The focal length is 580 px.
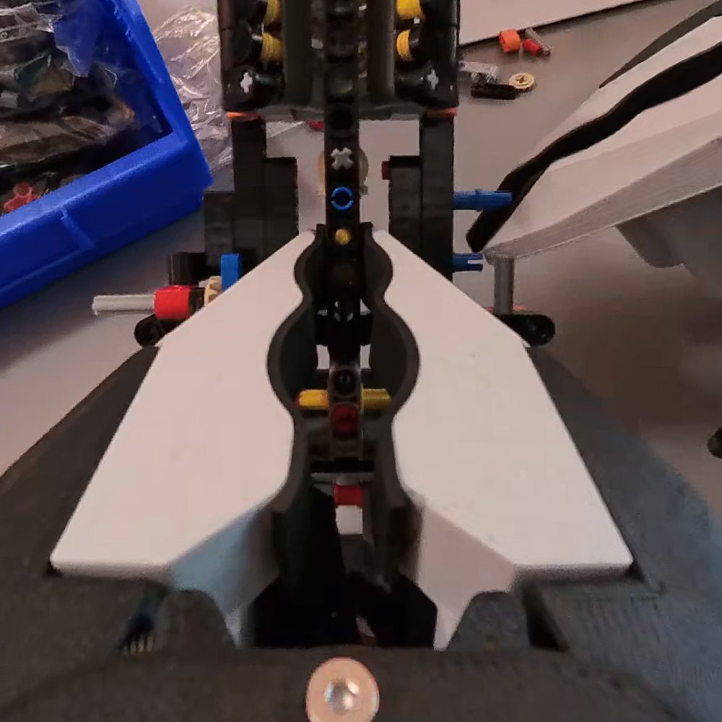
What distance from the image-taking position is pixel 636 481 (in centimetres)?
7.6

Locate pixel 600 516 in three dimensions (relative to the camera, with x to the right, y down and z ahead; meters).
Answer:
(0.028, 0.017, 0.072)

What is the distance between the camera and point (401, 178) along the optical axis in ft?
0.456

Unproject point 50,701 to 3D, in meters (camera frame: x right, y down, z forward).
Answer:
(-0.026, 0.028, 0.052)

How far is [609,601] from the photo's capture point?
0.210ft

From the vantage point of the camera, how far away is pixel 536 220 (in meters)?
0.141

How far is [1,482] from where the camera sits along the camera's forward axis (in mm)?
74

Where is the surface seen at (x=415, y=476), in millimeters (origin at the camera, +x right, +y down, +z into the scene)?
(7, 14, 75)

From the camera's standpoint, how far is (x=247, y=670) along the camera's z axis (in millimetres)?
54

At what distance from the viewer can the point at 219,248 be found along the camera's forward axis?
0.451ft

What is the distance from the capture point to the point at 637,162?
0.129 meters

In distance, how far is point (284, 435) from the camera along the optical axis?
0.080 meters
